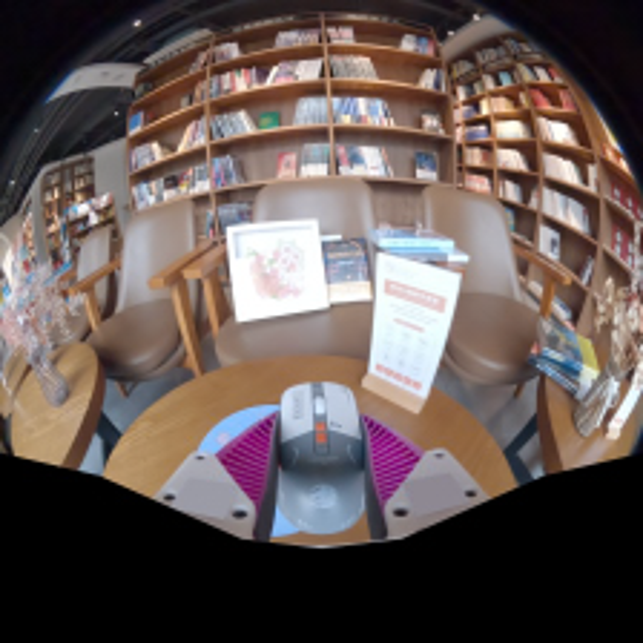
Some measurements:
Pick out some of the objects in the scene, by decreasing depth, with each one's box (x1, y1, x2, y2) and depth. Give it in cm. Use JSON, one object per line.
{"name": "book", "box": [276, 152, 299, 178], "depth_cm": 162.6}
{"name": "book", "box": [416, 152, 439, 181], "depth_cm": 145.8}
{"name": "book", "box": [258, 112, 281, 129], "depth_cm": 136.6}
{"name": "brown leather chair", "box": [184, 178, 376, 367], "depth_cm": 83.8}
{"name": "book", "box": [322, 238, 373, 304], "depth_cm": 81.4}
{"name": "white framed picture", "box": [227, 218, 330, 322], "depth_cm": 75.2}
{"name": "brown leather chair", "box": [72, 201, 210, 382], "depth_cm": 70.7}
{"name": "brown leather chair", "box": [422, 187, 571, 385], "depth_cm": 62.9}
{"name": "book", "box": [370, 227, 454, 253], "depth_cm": 60.7}
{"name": "blue round mouse pad", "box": [198, 405, 299, 537], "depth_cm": 33.0}
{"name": "round wooden side table", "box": [103, 356, 517, 545], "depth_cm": 30.3}
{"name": "white sign with wooden base", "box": [362, 253, 462, 413], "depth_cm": 28.5}

